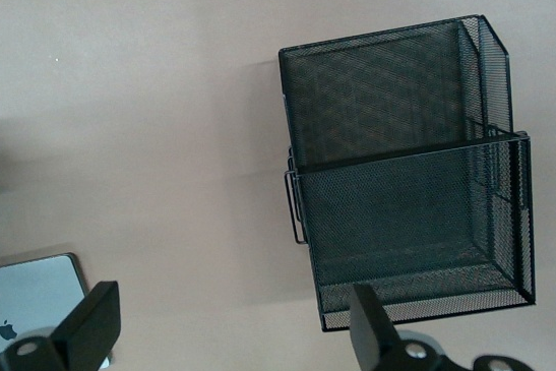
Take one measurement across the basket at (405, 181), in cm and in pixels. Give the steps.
Real size ~ 37.0 cm
Edges: (389, 30), (430, 318)
Size in the image = sqrt((430 - 389)**2 + (318 - 30)**2) = 291 px
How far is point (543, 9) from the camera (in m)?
0.520
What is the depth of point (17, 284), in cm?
62.9
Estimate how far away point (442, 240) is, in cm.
58.8
